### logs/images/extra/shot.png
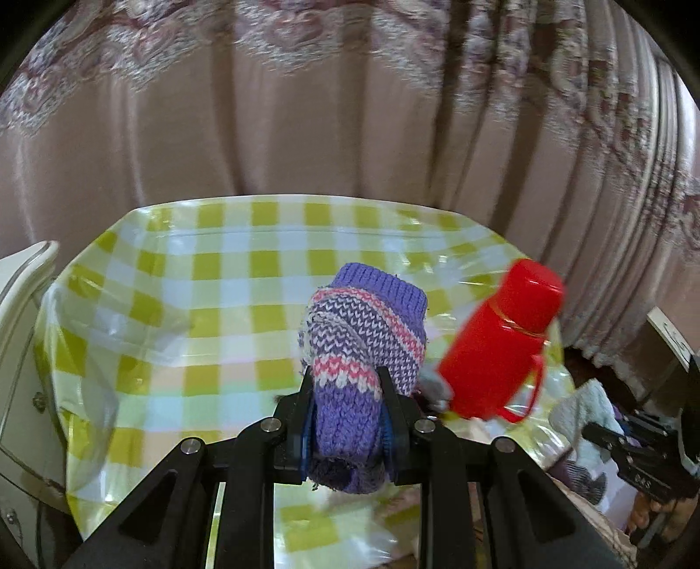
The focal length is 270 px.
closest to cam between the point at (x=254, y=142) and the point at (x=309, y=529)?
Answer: the point at (x=309, y=529)
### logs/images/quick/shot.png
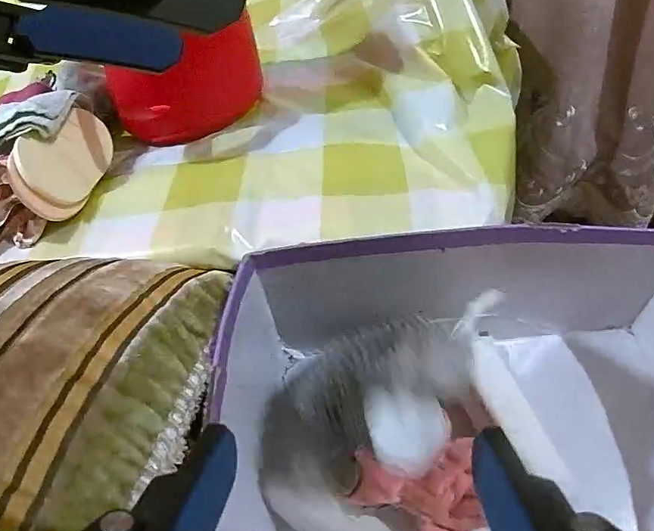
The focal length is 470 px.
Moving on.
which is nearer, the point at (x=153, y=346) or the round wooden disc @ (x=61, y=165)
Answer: the point at (x=153, y=346)
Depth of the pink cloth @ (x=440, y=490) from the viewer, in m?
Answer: 0.230 m
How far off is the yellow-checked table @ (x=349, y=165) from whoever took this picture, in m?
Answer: 0.320 m
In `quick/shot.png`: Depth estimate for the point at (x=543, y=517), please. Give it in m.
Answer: 0.071 m
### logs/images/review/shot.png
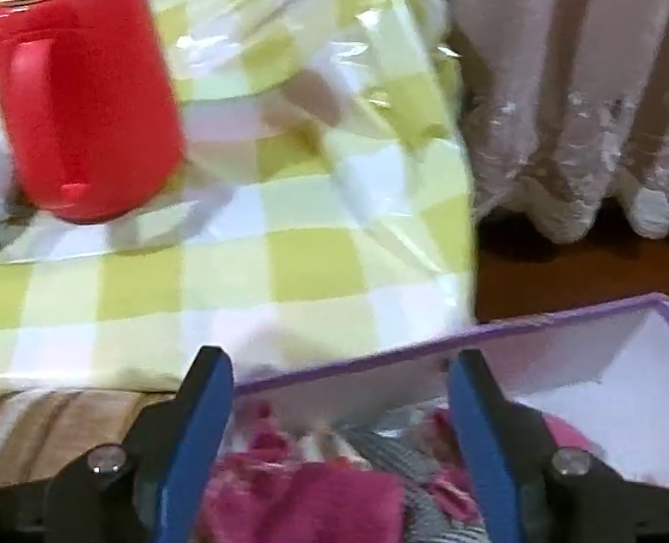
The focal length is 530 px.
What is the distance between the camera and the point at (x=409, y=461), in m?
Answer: 0.287 m
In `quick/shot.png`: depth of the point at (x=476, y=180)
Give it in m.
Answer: 0.293 m
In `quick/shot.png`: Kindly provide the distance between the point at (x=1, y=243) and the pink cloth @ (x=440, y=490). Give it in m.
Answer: 0.371 m
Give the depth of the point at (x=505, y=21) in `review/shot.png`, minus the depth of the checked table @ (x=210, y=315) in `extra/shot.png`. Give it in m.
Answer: 0.256 m
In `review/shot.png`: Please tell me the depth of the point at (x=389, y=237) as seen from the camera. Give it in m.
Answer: 0.343 m
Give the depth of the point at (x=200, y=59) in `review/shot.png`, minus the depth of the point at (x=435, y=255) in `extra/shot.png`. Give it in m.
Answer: -0.118 m
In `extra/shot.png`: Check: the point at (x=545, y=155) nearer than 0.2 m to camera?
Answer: nope
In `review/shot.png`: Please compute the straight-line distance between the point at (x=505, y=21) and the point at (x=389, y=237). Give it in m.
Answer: 0.514 m
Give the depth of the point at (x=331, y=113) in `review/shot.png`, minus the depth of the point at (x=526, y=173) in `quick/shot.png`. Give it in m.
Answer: -0.428 m
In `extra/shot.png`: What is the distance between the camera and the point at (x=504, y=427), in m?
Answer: 0.333 m
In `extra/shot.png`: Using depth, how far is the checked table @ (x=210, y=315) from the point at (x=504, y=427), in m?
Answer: 0.513 m
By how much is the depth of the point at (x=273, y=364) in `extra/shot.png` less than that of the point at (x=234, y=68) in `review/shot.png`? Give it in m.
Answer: 0.077 m
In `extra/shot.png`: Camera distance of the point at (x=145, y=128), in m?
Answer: 0.330 m
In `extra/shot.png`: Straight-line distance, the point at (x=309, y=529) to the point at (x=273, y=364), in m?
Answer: 0.241 m
